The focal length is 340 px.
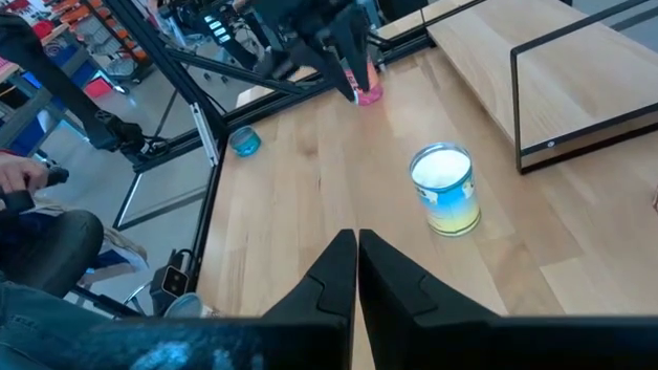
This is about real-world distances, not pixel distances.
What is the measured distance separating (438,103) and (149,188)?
2.653 metres

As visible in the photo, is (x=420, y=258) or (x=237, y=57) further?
(x=237, y=57)

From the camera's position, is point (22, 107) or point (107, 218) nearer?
point (107, 218)

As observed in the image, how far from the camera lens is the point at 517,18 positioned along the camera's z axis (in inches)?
22.95

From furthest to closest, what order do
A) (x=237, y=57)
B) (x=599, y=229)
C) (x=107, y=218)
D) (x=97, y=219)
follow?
(x=107, y=218) → (x=237, y=57) → (x=97, y=219) → (x=599, y=229)

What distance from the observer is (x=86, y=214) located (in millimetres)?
1172

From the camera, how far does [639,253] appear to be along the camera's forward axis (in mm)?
327

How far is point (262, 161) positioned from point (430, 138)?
1.120 ft

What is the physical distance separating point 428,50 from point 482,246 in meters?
0.480

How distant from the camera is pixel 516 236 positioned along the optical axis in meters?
0.389

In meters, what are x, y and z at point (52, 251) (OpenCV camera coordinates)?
(-0.910, 0.218, 1.107)

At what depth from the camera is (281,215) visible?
57.6cm

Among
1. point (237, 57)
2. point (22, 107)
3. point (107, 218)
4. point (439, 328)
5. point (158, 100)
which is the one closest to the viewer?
point (439, 328)

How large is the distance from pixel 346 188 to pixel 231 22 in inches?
69.29

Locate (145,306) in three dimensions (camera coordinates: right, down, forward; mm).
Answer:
(-836, 552, 1536)

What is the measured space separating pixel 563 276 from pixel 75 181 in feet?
13.699

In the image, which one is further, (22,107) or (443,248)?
(22,107)

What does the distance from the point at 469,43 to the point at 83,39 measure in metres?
5.475

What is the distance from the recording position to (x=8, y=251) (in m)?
1.194

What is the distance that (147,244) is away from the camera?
218.4cm

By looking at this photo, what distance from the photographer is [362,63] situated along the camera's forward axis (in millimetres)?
362

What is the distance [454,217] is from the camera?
396 millimetres

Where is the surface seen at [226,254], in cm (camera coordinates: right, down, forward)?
(-17.2, 11.6, 57.2)
